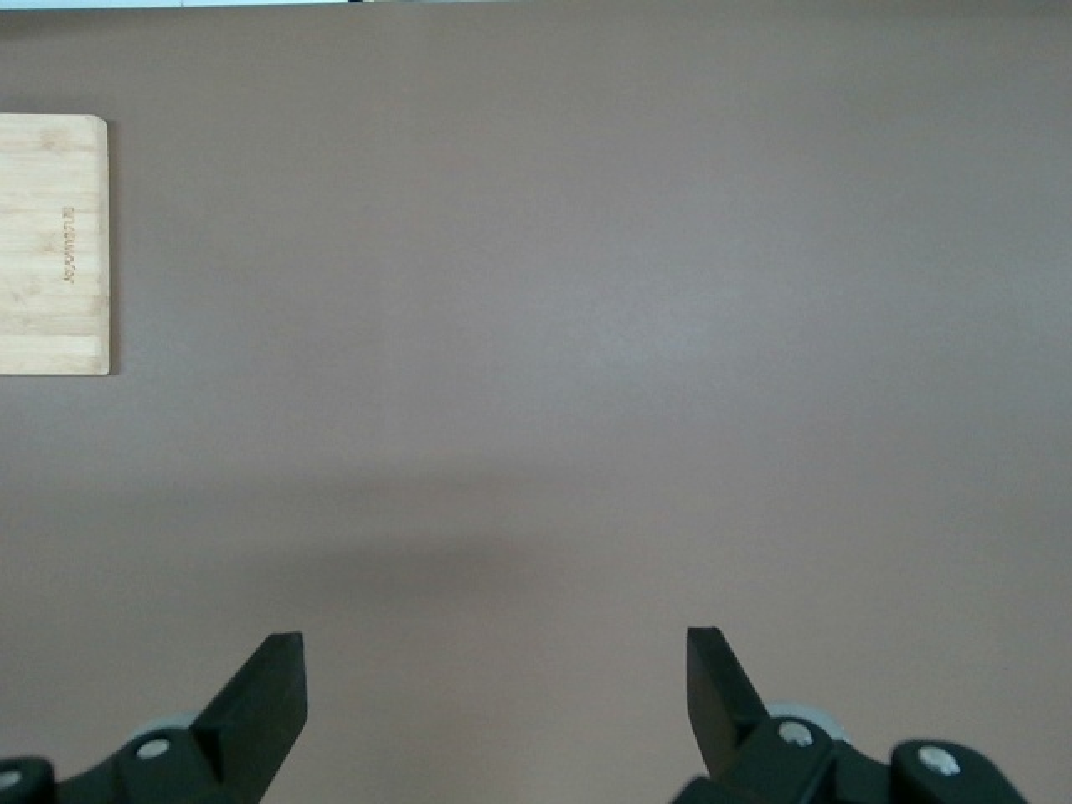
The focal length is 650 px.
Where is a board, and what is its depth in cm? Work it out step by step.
Pixel: (54, 154)
Edge pixels: (55, 114), (55, 374)
Size in the image = 374 − 114 = 260 px
Physical size ≈ 24.0 cm
Depth = focal length × physical size / size in the image = 650 × 24.0 / 260 = 60.0 cm
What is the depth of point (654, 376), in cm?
61.2
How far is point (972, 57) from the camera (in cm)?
59.8
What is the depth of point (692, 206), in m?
0.606
